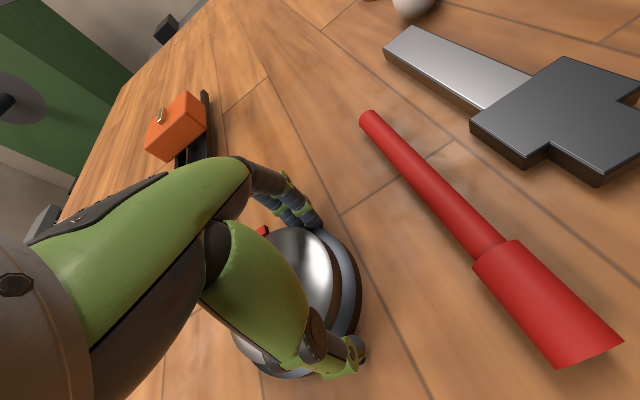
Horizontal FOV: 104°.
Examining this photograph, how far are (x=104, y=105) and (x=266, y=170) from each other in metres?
2.859

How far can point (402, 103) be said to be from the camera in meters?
0.245

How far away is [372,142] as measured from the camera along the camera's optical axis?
241 millimetres

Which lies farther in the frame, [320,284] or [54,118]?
[54,118]

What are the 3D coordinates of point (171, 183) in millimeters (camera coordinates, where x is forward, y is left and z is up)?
(79, 47, 5)

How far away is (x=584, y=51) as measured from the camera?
0.588 feet

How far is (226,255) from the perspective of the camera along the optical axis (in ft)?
0.252

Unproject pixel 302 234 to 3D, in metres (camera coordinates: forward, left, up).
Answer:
(0.189, 0.013, -0.026)

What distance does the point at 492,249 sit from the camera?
0.128 meters

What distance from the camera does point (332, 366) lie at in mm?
116

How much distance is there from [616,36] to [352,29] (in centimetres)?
28.0

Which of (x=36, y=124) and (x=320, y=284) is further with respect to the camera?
(x=36, y=124)

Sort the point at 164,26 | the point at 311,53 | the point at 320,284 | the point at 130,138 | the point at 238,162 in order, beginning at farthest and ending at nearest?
1. the point at 164,26
2. the point at 130,138
3. the point at 311,53
4. the point at 320,284
5. the point at 238,162

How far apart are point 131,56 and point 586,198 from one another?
4304mm

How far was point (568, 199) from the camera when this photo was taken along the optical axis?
0.144 m

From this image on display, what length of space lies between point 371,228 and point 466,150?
0.092 metres

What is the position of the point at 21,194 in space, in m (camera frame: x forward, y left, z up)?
(3.477, 4.104, 0.076)

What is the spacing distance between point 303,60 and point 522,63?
292 mm

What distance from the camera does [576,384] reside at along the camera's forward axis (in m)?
0.112

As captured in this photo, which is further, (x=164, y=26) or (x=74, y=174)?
(x=74, y=174)

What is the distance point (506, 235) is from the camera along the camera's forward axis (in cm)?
15.1

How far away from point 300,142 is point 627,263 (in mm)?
266

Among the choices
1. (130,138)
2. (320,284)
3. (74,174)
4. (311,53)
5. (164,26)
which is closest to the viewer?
(320,284)
